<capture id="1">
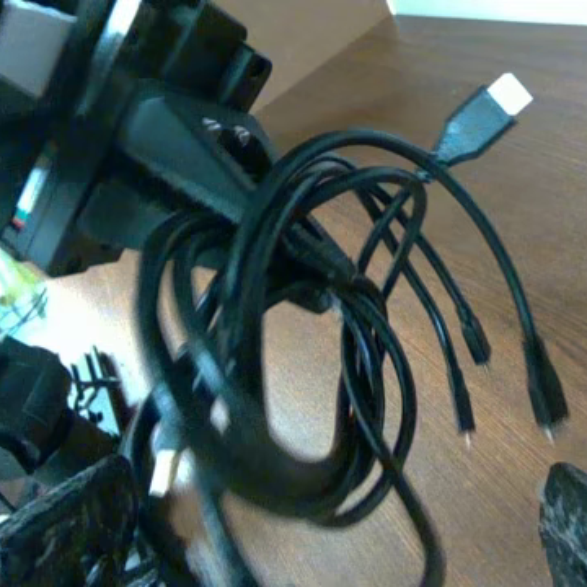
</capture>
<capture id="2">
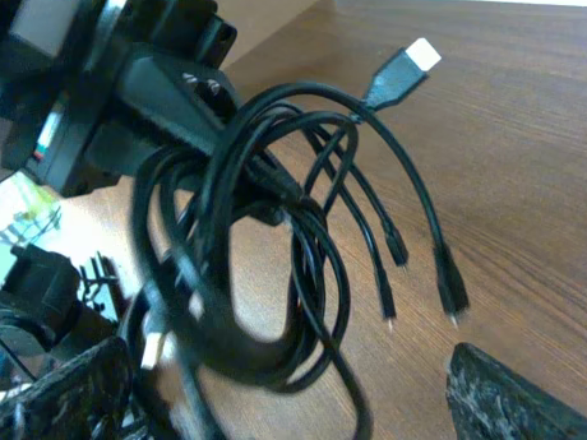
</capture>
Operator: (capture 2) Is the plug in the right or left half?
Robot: right
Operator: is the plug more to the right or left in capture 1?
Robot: right
